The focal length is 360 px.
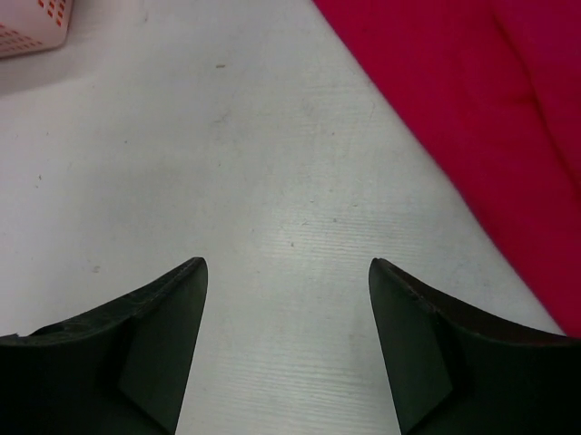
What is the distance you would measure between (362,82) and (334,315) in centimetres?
19.2

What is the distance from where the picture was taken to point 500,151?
25.4 cm

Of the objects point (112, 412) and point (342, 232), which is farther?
point (342, 232)

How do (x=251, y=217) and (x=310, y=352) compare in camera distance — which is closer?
(x=310, y=352)

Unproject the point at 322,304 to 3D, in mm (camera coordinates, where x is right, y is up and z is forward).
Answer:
(26, -67, 274)

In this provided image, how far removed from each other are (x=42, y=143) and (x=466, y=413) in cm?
47.1

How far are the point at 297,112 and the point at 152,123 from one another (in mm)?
151

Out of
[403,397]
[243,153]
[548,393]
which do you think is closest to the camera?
[548,393]

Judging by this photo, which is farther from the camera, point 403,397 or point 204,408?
point 204,408

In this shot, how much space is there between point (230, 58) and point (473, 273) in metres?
0.284

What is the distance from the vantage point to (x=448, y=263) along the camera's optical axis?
0.254m

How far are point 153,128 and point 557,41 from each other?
0.346 meters

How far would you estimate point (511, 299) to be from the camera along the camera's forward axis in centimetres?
23.8

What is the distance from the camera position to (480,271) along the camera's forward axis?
0.247 metres

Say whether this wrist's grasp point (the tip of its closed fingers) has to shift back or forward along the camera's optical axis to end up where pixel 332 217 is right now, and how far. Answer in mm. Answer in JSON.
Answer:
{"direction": "forward", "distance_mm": 136}

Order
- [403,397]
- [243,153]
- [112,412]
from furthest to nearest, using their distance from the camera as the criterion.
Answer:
[243,153], [403,397], [112,412]

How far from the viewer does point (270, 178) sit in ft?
1.008

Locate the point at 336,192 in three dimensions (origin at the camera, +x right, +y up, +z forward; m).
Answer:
(0.038, 0.019, 0.288)

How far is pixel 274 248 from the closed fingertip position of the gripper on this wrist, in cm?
14.5

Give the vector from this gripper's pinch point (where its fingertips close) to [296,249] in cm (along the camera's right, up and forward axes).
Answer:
(0.9, -0.8, 13.9)

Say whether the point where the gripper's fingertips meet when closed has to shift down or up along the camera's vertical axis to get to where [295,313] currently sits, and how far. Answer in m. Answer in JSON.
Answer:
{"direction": "down", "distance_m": 0.057}

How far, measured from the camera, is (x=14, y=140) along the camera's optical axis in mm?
414

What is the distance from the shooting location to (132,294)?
10.2cm

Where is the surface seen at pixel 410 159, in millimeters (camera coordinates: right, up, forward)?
(94, 44, 275)

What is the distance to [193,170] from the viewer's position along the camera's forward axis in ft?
1.087

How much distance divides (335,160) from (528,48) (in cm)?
16.3

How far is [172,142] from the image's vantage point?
1.130 ft
